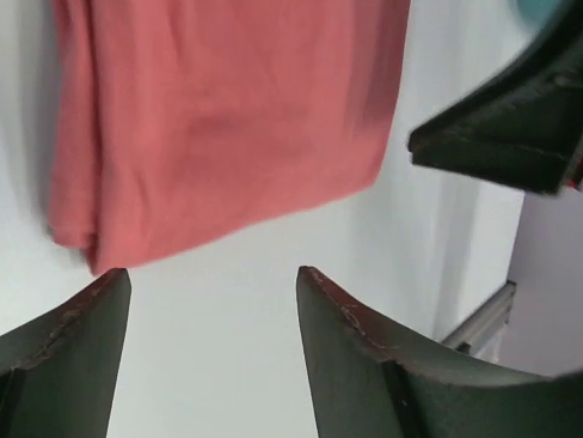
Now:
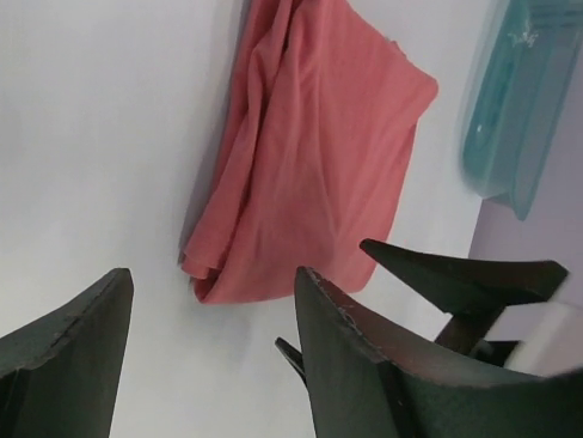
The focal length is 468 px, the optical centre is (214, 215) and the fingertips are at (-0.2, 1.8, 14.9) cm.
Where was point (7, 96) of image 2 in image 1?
out of view
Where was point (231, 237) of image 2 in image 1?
[95, 192]
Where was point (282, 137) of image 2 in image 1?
[125, 33]
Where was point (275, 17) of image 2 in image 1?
out of view
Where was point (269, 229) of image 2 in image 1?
[153, 162]
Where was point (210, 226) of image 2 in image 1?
[65, 183]
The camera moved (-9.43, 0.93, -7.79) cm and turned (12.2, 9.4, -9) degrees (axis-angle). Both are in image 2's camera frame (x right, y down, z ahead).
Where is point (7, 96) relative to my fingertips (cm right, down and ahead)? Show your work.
In image 1: out of view, so can't triangulate
Depth by eye ≈ 17.8 cm
Right of the camera = (x − centre x) × depth / focal length = (7 − 214) × 17.8 / 468 = -7.9 cm
Down from the camera = (y − centre y) × depth / focal length = (96 − 215) × 17.8 / 468 = -4.5 cm
Offset = (right, down, depth) − fingertips = (-7.9, -4.5, 17.8) − (-0.2, 1.8, 14.9) = (-7.7, -6.3, 2.9) cm
Would closing now pinch that exact spot? no
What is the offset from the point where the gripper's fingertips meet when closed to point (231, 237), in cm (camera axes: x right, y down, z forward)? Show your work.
In image 1: (95, 192)
Lens distortion: small
Without the rotation = (95, 192) rotated by (-12.2, -9.4, 9) degrees = (5, 268)
Disparity in x = 5 − 231 = -226 px
Pixels from centre = 5 − 214 = -209 px
Depth = (focal length × move right − pixels from centre × move ahead) / disparity = (468 × (-9.43) − (-209) × (-7.79)) / (-226) = (-4413.24 − 1628.11) / (-226) = -6041.35 / (-226) = 26.7 cm
Right of the camera = (x − centre x) × depth / focal length = (231 − 214) × 26.7 / 468 = 1.0 cm
Down from the camera = (y − centre y) × depth / focal length = (237 − 215) × 26.7 / 468 = 1.3 cm
Offset = (right, down, depth) − fingertips = (1.0, 1.3, 26.7) − (-0.2, 1.8, 14.9) = (1.2, -0.5, 11.8) cm
Would closing now pinch that exact spot? no
